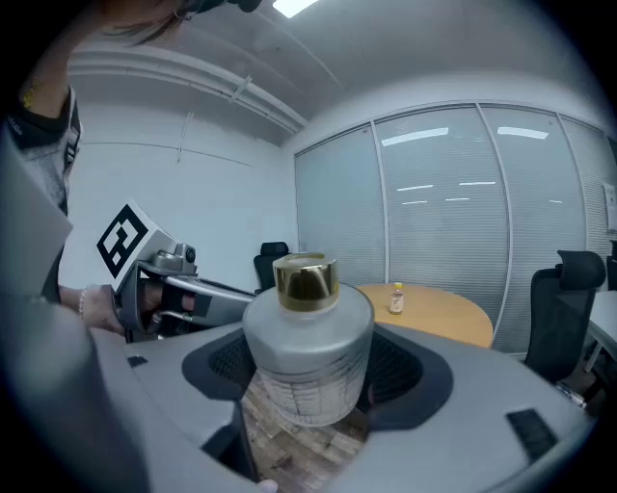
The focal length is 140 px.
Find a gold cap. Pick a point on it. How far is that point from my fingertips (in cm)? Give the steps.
Where the fingertips would meet: at (301, 316), depth ≈ 10.7 cm
Gold cap: at (307, 277), depth ≈ 6.0 cm
Forward = object depth - fingertip depth = 6.0 - 10.7 = -4.7 cm
Right of the fingertips ≈ 0.6 cm
Down from the fingertips ≈ -4.1 cm
Distance = √(forward² + right² + down²) = √((-4.7)² + 0.6² + (-4.1)²) = 6.3 cm
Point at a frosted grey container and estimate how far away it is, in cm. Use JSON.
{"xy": [309, 327], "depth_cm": 5.9}
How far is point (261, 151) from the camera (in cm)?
174.5
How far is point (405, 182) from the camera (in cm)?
109.5
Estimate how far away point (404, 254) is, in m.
1.175
